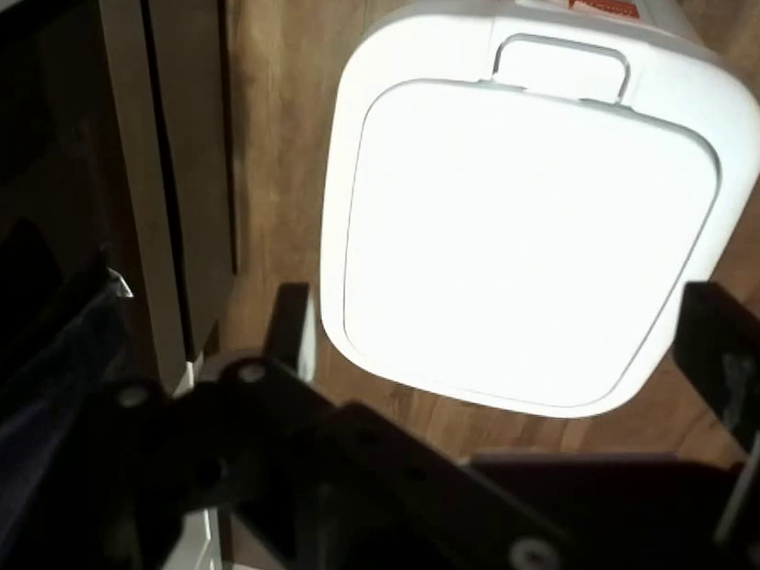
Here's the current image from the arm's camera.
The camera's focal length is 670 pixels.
measured depth of the lid ... 510 mm
object width the lid ... 266 mm
